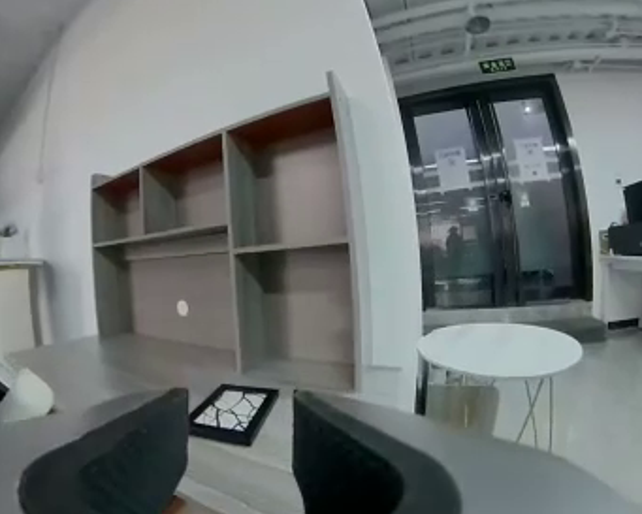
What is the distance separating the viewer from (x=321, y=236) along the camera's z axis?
658mm

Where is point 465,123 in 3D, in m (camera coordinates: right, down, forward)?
(1.692, -1.460, 3.039)

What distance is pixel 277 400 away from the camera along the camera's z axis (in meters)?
0.46

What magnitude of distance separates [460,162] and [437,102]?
29.27 inches

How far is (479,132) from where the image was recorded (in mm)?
3006

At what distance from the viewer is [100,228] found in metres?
0.80

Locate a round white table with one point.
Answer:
(499, 349)

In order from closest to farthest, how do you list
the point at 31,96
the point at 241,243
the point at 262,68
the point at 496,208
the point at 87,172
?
the point at 241,243
the point at 262,68
the point at 87,172
the point at 31,96
the point at 496,208

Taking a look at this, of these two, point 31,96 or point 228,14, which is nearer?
point 228,14

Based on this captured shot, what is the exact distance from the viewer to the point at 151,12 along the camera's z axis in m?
0.85

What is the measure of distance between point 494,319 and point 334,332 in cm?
296.3

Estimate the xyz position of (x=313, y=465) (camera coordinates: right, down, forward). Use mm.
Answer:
(1, 76, 92)

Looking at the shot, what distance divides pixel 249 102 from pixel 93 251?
0.73 m

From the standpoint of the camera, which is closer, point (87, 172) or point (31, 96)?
point (87, 172)

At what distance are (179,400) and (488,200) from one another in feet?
11.69

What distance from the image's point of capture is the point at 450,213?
3174 mm

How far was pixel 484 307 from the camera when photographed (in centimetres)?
302.2

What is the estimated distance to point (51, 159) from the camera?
1.15 metres
